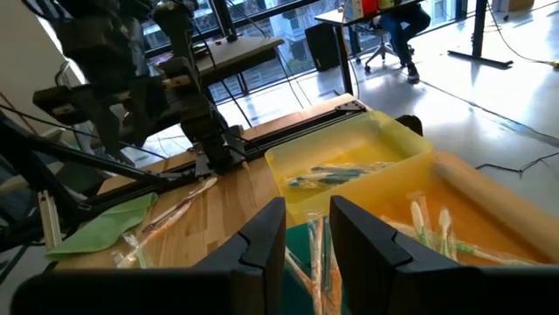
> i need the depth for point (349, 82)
In this image, the depth of point (349, 82) is roughly 2.62 metres.
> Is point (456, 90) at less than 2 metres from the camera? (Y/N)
N
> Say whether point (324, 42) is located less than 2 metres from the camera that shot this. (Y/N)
N
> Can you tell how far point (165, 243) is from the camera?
Point (165, 243) lies at roughly 0.52 metres from the camera.
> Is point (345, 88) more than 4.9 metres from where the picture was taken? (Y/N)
N
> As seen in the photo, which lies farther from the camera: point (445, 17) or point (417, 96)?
Of point (445, 17) and point (417, 96), the camera is farther from point (445, 17).
